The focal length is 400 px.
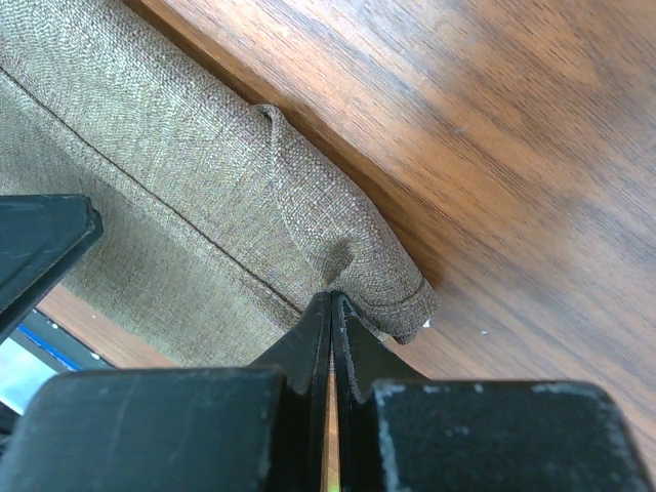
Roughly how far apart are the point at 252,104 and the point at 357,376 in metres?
0.087

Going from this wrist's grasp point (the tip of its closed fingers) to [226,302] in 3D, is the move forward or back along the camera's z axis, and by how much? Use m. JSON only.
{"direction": "forward", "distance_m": 0.037}

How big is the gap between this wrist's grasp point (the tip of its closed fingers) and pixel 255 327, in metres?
0.057

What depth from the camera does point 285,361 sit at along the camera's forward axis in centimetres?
8.4

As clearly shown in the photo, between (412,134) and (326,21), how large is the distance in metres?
0.035

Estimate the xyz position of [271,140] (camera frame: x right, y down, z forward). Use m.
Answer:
(-0.019, -0.032, 0.117)

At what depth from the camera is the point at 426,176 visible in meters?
0.112

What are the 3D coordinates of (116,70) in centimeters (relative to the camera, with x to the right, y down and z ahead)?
(-6.6, -5.5, 12.0)

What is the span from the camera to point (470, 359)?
0.493 ft

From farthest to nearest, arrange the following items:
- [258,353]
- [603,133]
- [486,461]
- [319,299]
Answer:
[258,353]
[319,299]
[603,133]
[486,461]

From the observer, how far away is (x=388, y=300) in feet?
0.416

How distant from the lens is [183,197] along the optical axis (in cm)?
14.7

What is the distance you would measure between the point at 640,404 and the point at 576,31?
11.9 cm

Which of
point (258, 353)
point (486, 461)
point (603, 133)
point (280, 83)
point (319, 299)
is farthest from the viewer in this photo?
point (258, 353)

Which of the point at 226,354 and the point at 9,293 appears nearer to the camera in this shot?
the point at 9,293

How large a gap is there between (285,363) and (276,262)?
7.1 centimetres

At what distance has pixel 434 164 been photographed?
0.108 metres

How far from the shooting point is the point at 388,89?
10.1cm

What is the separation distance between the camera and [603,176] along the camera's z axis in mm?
93

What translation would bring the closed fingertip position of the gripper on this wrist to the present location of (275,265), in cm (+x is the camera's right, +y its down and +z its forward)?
(-2.2, -1.3, 0.3)

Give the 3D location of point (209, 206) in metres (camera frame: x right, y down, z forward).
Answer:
(-0.046, -0.017, 0.145)

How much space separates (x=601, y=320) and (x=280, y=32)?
0.121m

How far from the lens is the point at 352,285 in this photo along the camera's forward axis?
0.422 ft

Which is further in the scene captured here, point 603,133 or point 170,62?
point 170,62

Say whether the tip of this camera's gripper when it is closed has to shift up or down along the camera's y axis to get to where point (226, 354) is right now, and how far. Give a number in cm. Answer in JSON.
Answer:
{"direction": "down", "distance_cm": 3.6}

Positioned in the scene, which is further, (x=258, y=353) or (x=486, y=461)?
(x=258, y=353)
